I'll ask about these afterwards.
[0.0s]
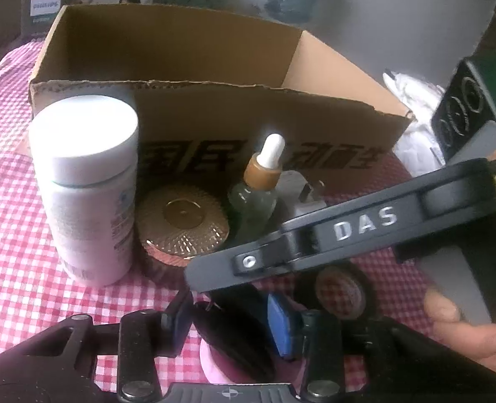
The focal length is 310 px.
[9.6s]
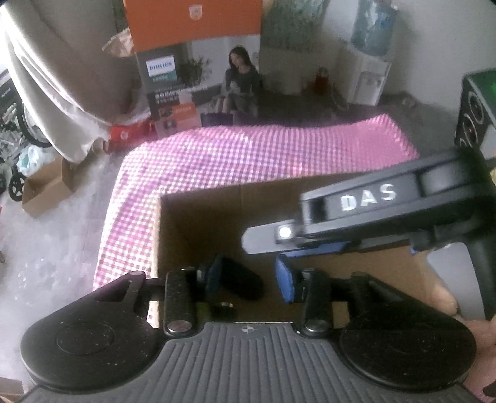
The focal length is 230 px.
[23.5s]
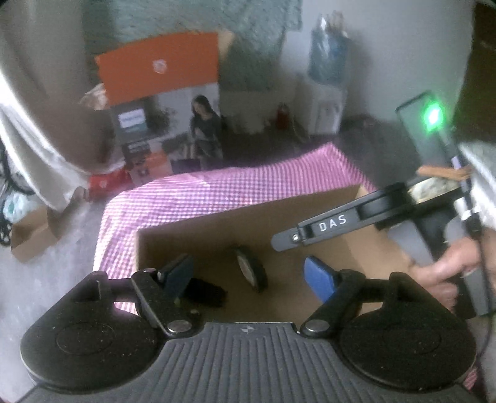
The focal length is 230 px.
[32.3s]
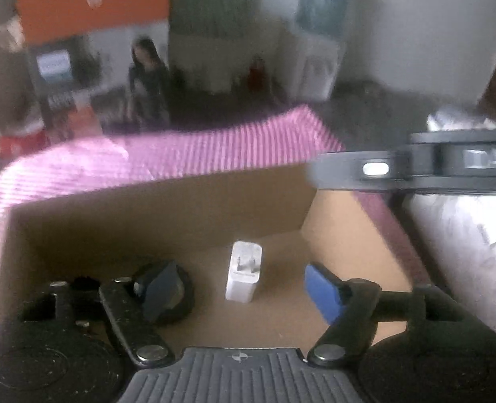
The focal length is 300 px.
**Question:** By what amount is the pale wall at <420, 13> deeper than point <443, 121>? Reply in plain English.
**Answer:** The offset in depth of the pale wall at <420, 13> relative to point <443, 121> is 83.0 cm.

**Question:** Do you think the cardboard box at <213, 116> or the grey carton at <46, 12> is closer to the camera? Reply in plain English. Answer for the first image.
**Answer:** Of the cardboard box at <213, 116> and the grey carton at <46, 12>, the shallower in depth is the cardboard box.

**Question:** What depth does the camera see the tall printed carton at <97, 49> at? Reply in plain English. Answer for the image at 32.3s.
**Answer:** The depth of the tall printed carton at <97, 49> is 65.5 cm.

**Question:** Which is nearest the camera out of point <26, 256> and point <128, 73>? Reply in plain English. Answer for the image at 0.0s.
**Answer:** The nearer to the camera, of point <26, 256> and point <128, 73>, is point <26, 256>.

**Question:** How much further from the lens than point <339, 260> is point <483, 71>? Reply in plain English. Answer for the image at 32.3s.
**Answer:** The camera's distance to point <483, 71> is greater than its distance to point <339, 260> by 150.2 cm.

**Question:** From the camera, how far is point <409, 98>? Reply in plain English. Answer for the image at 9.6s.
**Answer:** Measured from the camera, point <409, 98> is 134.4 cm away.

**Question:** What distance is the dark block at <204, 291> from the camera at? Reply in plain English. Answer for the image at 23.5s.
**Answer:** In camera coordinates, the dark block at <204, 291> has a depth of 28.1 cm.

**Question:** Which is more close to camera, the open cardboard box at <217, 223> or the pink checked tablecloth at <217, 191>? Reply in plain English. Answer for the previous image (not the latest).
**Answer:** Between the pink checked tablecloth at <217, 191> and the open cardboard box at <217, 223>, the nearer to the camera turns out to be the open cardboard box.

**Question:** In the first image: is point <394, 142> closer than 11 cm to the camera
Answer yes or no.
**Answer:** No.

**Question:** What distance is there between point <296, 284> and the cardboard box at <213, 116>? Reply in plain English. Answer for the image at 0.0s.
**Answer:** From point <296, 284> to the cardboard box at <213, 116> it is 12.2 cm.

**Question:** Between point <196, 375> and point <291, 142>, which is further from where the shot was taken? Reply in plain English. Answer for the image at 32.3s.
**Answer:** Between point <291, 142> and point <196, 375>, the object deeper in the scene is point <291, 142>.

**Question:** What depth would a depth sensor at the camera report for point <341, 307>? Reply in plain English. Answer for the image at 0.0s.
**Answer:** The distance between the camera and point <341, 307> comes out to 20.3 cm.

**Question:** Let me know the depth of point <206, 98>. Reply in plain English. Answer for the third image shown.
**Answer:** The depth of point <206, 98> is 78.2 cm.

